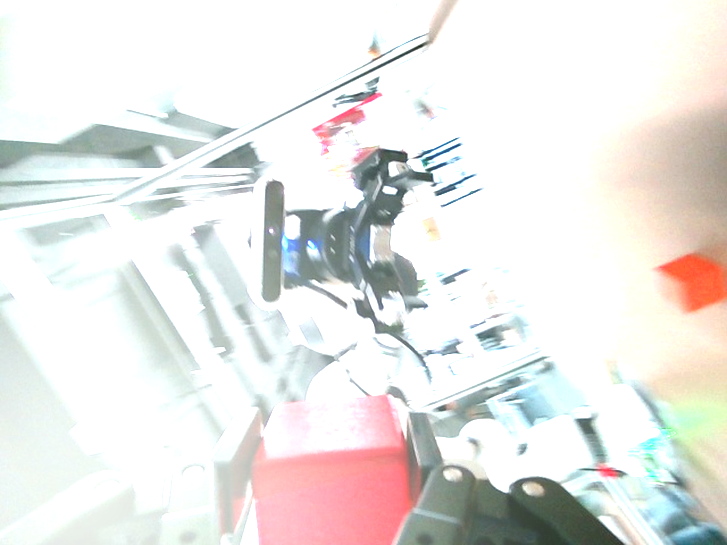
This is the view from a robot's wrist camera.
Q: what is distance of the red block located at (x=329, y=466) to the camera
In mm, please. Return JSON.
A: {"value_mm": 134}
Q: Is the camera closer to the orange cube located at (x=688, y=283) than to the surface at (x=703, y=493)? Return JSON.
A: {"value": true}
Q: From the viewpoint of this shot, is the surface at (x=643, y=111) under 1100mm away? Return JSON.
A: {"value": true}
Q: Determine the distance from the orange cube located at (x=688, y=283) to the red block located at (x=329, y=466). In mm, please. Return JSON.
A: {"value_mm": 586}
